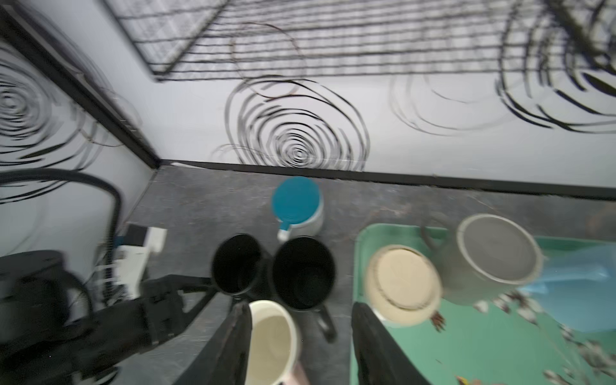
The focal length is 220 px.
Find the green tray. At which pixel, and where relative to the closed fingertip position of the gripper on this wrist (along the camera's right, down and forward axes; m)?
(483, 349), offset (0.237, 0.142, 0.184)

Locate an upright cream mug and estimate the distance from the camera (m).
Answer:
[273, 337], 0.258 m

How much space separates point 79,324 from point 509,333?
499 millimetres

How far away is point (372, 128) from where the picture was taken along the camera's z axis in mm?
402

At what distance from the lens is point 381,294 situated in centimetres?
25.1

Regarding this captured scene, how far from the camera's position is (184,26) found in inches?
13.13

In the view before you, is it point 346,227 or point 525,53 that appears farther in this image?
point 346,227

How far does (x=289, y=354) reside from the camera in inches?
9.49

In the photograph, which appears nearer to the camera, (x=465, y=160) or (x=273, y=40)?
(x=273, y=40)

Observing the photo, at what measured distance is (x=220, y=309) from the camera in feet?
1.210

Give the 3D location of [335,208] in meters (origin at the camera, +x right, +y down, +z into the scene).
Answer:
(0.068, 0.031, 0.427)

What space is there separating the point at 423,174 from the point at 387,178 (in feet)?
0.252

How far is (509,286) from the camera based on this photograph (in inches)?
8.69

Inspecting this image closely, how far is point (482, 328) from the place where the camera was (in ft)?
0.951

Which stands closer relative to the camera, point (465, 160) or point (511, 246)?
point (511, 246)

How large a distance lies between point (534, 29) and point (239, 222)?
50.3 cm

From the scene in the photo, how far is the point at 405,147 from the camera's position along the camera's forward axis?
417 millimetres

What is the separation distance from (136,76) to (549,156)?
770 mm

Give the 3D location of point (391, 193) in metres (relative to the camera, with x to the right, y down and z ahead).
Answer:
(0.176, 0.004, 0.421)
